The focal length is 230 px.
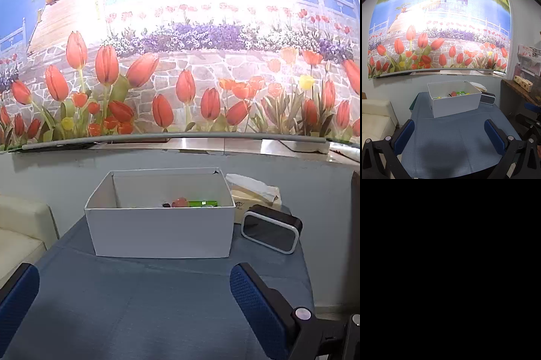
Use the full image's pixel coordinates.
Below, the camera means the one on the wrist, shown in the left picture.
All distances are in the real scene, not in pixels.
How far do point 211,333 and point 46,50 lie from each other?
0.895m

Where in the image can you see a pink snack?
[179,203]

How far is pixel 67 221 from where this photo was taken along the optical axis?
94.3 cm

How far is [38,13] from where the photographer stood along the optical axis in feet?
1.813

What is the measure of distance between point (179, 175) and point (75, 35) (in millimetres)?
555

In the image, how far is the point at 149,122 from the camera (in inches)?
27.06

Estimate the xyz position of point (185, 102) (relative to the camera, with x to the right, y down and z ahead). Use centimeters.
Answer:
(2.2, -22.7, 65.0)

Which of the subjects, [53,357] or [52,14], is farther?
[52,14]

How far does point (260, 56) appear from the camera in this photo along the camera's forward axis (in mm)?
565

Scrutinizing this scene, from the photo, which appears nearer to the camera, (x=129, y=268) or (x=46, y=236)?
(x=129, y=268)

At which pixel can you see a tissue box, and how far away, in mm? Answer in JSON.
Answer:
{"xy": [252, 190], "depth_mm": 511}

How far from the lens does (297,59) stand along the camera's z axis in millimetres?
551

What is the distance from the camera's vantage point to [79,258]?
17.28 inches

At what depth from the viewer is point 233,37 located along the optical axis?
55.1 cm

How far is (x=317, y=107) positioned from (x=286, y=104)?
0.382 feet

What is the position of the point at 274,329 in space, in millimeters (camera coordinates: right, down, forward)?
(38, 53, 68)

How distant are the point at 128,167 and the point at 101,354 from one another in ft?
2.020

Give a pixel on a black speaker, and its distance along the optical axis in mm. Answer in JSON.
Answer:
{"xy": [271, 228], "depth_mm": 459}

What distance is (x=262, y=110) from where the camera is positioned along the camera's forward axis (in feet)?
2.087

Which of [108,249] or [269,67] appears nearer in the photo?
[108,249]
